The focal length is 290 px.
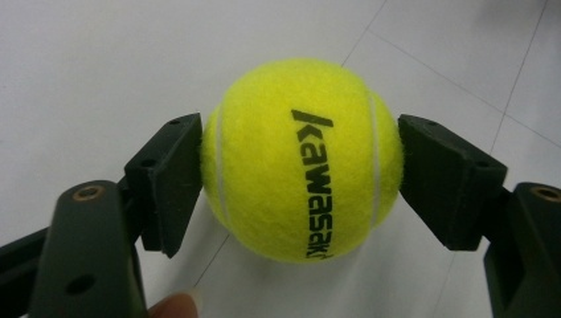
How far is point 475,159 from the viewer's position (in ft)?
0.24

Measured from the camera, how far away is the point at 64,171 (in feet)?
0.38

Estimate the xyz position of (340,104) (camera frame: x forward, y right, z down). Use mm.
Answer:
(70, 15, -13)

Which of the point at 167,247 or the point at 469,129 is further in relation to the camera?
the point at 469,129

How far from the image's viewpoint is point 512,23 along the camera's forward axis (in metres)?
0.19

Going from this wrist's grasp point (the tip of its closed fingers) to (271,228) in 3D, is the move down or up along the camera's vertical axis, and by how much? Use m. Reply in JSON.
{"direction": "down", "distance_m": 0.022}

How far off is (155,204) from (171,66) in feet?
0.30

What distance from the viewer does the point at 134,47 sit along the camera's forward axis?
0.459 feet

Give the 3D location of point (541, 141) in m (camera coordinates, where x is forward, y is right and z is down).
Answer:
(0.162, 0.149, -0.010)

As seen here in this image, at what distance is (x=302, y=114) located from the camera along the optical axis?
0.221ft

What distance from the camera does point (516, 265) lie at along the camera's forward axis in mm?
65

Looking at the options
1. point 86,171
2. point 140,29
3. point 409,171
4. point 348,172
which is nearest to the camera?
point 348,172

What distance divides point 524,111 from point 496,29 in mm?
60

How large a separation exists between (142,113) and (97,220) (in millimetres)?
79

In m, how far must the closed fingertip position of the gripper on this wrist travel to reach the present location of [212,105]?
0.05

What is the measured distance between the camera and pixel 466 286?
12.8cm

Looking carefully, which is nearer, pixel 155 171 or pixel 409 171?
pixel 155 171

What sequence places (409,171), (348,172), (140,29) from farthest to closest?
(140,29) > (409,171) > (348,172)

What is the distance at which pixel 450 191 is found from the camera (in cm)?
7.8

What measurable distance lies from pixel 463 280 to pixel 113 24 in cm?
20.6

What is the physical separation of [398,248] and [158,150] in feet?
0.36

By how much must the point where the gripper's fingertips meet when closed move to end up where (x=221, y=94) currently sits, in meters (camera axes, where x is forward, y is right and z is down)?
(0.032, -0.033, -0.027)

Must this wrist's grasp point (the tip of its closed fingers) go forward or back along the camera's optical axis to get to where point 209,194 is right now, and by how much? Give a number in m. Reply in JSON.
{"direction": "back", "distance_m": 0.022}

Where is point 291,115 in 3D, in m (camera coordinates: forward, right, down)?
(0.067, 0.003, -0.010)

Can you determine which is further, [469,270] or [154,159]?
[469,270]

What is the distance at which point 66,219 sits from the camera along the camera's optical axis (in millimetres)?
62

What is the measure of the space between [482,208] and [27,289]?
0.365ft
